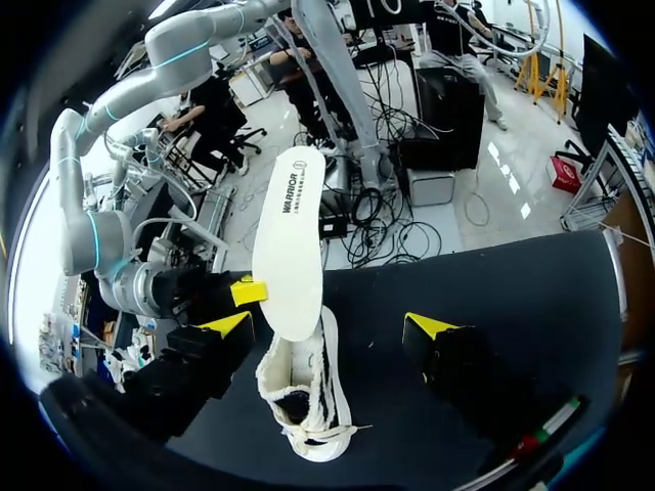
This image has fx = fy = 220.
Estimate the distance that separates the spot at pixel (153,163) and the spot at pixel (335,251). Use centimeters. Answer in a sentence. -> I get 160.8 centimetres.
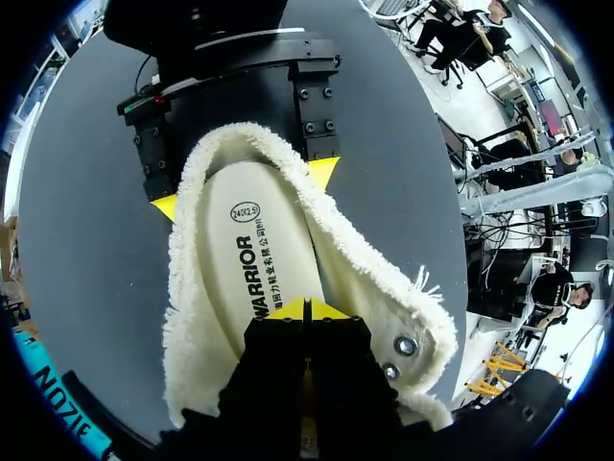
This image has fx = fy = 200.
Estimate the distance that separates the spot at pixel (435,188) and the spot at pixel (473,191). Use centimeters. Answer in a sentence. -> I get 97.7 centimetres.
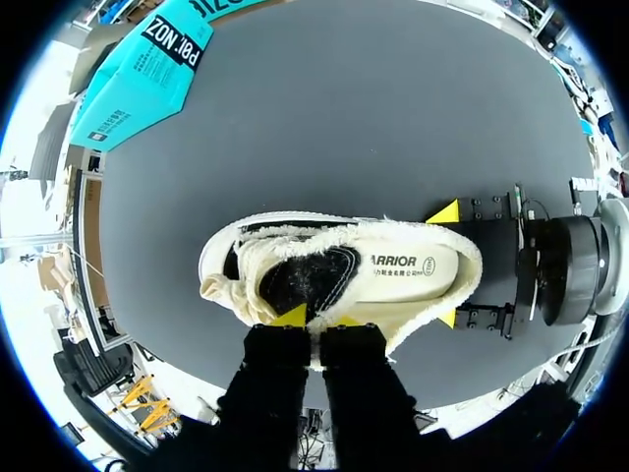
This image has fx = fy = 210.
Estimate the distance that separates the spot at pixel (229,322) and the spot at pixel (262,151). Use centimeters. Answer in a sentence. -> I get 21.0 centimetres.
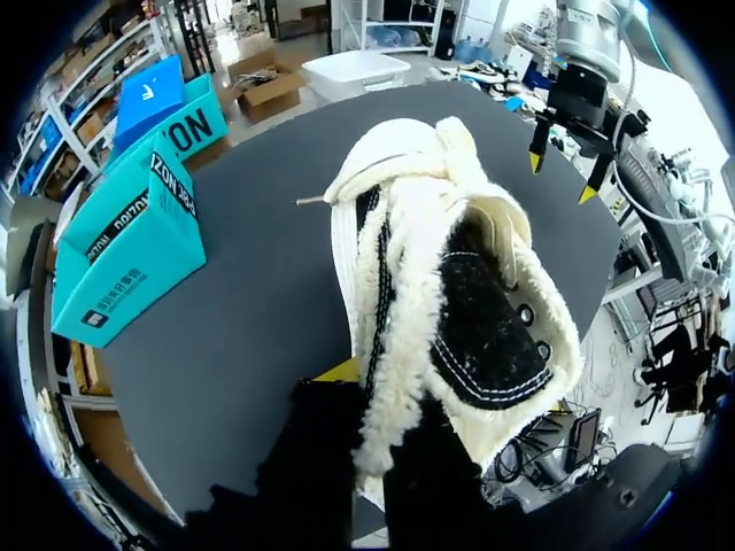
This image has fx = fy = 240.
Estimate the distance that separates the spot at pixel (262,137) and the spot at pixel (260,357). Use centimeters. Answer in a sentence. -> I get 43.2 centimetres.
